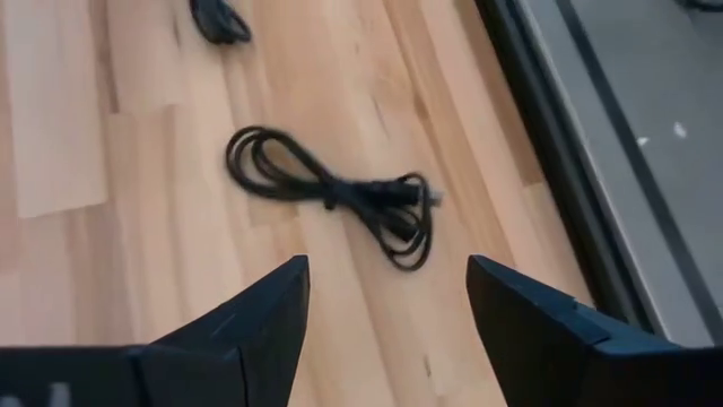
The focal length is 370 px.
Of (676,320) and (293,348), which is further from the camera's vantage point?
(676,320)

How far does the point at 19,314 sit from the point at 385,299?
6.87 inches

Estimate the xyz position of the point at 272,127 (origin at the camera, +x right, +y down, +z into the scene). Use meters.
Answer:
(-0.051, -0.046, 0.214)

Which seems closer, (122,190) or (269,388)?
(269,388)

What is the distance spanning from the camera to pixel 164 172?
19.7 centimetres

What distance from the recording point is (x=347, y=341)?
188mm

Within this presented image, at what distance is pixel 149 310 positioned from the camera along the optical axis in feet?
0.585

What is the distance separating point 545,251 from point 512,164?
5.6 centimetres

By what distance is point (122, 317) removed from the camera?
0.576ft

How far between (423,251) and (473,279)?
0.315 feet

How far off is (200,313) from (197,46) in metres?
0.156

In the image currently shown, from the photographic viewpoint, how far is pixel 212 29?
0.718 ft

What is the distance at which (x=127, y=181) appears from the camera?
0.193m

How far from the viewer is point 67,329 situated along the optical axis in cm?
17.1

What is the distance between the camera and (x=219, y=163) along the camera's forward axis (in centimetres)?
20.3

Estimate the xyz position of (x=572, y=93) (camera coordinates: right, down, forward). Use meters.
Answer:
(0.155, -0.082, 0.266)

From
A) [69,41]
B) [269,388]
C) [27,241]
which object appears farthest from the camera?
[69,41]

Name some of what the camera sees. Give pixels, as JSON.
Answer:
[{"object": "coiled black cable", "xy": [339, 199]}]
